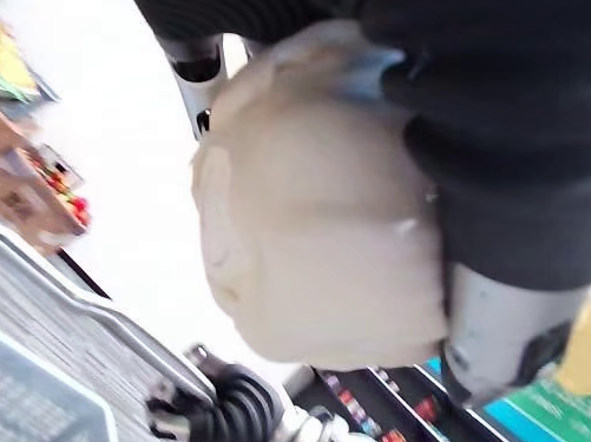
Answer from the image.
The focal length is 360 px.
[request] What depth would a depth sensor at the camera report for the dark cover at [523, 81] (millimetres)?
[reply] 51 mm
[request] Checking: how far is pixel [379, 190] from my camera right now (millimetres)?
[reply] 79 mm
[request] Straight-line distance, pixel [324, 299] to the dark cover at [523, 81] (millimetres)?
[reply] 60 mm
[request] Depth estimate for pixel [189, 7], please. I need it in millimetres.
[reply] 80 mm
[request] Please determine whether pixel [372, 14] is closer to the camera than pixel [222, 226]. Answer yes or no.
[reply] yes
[request] What is the distance between the camera and pixel [324, 299] (millimetres)?
[reply] 87 mm
[request] Pixel [379, 190] is how far from pixel [189, 7] (millimetres)?
[reply] 57 mm
[request] Quick one: depth of pixel [520, 269] (millimetres)?
[reply] 64 mm
